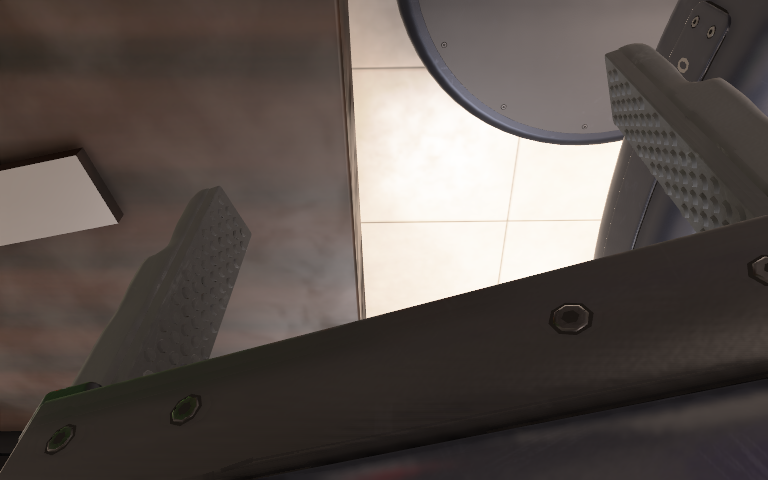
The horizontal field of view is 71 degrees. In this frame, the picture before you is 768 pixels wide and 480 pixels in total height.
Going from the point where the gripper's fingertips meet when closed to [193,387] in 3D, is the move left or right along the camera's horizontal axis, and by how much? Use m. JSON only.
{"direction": "left", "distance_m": 0.033}

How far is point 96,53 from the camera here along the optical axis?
0.231 metres

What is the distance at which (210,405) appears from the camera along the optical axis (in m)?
0.070

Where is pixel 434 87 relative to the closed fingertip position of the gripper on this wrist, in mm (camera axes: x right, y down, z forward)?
(91, -271, 892)

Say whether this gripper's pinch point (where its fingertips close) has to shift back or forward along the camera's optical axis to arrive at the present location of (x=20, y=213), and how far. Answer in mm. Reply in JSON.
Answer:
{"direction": "forward", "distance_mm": 117}

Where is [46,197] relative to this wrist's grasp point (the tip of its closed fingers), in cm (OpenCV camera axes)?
(-17.3, 0.4, 11.2)

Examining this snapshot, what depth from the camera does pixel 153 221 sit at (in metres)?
0.285

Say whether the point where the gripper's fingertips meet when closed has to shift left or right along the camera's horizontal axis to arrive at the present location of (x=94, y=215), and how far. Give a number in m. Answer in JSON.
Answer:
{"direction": "left", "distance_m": 0.153}

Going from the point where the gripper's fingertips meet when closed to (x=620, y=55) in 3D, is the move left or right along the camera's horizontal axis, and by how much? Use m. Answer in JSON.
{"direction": "right", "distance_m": 0.051}

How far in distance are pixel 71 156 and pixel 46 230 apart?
0.051 m

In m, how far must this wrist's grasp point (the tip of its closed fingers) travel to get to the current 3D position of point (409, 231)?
1.105

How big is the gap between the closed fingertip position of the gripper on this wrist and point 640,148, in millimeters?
60

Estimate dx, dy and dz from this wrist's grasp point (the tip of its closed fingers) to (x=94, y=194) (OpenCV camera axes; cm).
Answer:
(-14.9, 0.2, 11.2)

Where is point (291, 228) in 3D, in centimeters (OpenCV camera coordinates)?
(-4.9, -0.6, 28.7)

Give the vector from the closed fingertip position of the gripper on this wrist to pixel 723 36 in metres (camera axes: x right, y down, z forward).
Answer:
(0.114, -0.048, 0.038)

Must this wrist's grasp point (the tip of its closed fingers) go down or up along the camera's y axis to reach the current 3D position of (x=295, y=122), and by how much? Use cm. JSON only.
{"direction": "up", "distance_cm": 3.0}

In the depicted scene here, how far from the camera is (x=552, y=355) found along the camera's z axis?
0.057 m

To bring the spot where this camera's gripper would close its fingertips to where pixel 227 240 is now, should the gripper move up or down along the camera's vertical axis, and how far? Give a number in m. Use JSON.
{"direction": "down", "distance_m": 0.025}

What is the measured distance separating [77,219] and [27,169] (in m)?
0.032

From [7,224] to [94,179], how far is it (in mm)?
57
